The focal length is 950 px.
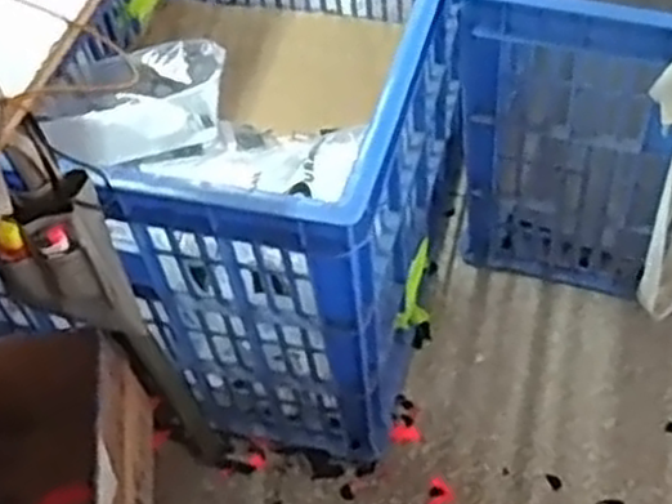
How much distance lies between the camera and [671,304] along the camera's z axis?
1.192 m

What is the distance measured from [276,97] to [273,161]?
0.410m

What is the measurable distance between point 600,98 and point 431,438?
468mm

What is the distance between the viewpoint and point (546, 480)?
1.164 metres

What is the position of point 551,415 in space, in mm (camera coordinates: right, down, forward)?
(277, 206, 1215)

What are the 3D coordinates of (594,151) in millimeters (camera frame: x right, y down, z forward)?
(307, -119, 1096)

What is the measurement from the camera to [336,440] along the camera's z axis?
1.196 m

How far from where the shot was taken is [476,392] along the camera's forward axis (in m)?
1.247

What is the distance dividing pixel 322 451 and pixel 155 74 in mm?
522

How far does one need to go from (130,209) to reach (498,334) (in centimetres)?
59.2

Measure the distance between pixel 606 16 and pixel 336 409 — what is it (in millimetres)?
556

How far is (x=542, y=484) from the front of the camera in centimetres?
116.5

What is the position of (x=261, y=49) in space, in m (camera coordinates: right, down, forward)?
(-0.125, -0.349, 1.633)

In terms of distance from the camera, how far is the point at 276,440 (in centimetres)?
122.9

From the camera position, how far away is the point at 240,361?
1.105 meters

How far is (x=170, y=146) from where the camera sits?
126.0cm

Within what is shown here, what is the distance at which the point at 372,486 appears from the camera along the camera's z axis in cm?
118.3
